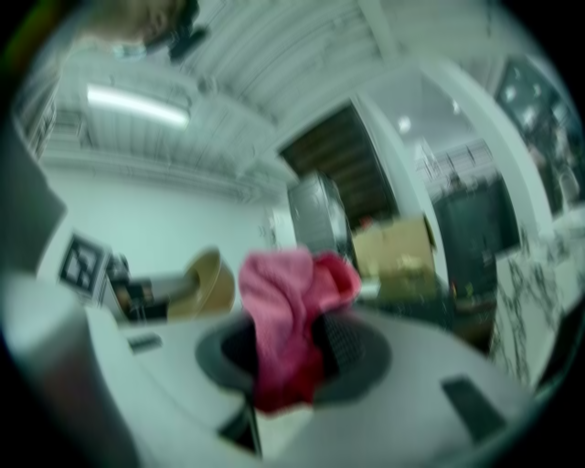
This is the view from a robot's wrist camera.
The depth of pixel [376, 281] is 2.4 ft.
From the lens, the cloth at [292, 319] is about 0.3 ft away.
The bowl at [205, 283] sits 0.6 ft from the camera.
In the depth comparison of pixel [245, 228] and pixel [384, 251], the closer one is pixel [384, 251].
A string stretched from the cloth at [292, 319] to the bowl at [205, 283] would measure 0.6 ft.
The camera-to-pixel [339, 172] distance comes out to 7.1 ft.
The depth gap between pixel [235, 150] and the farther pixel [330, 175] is 1.7 ft.
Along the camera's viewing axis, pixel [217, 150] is 6.1 ft out.
